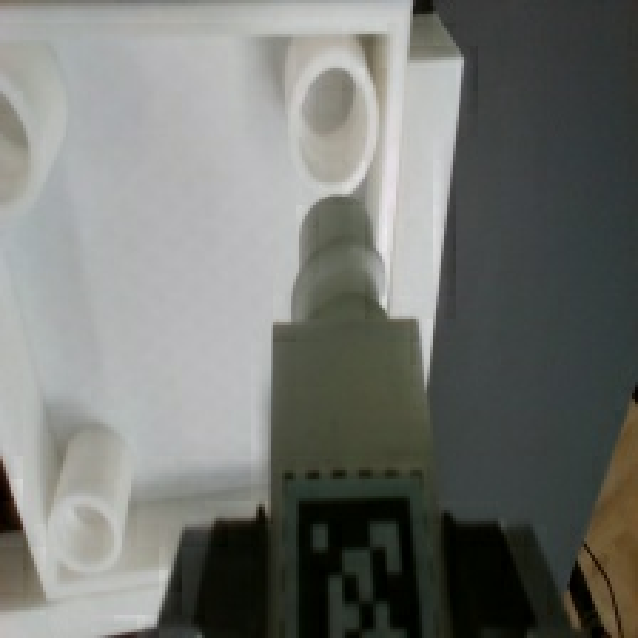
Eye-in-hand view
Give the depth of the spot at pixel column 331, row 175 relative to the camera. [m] ~0.169 m
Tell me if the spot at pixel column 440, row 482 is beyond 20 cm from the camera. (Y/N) Y
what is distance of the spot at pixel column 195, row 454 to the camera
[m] ~0.232 m
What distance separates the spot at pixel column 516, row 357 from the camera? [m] ~0.251 m
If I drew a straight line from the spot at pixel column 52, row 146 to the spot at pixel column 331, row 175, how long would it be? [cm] ~10.0 cm
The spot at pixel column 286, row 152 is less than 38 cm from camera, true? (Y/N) Y
